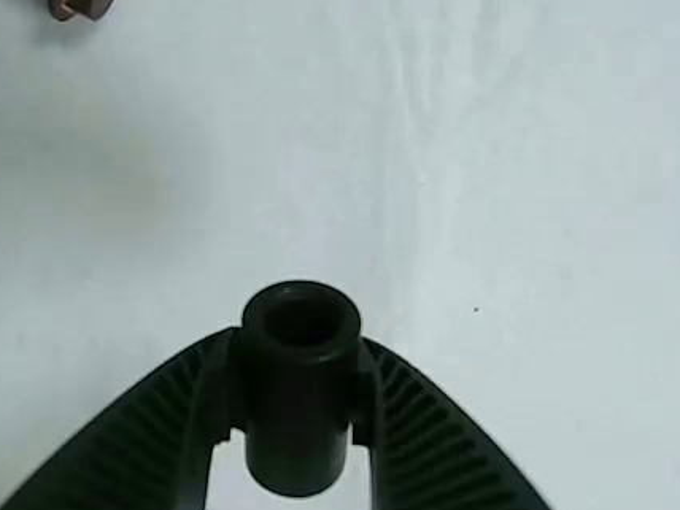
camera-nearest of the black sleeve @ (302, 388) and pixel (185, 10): The black sleeve @ (302, 388)
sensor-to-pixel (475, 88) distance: 7 inches
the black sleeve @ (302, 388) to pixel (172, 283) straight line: 3 inches
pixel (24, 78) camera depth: 7 inches
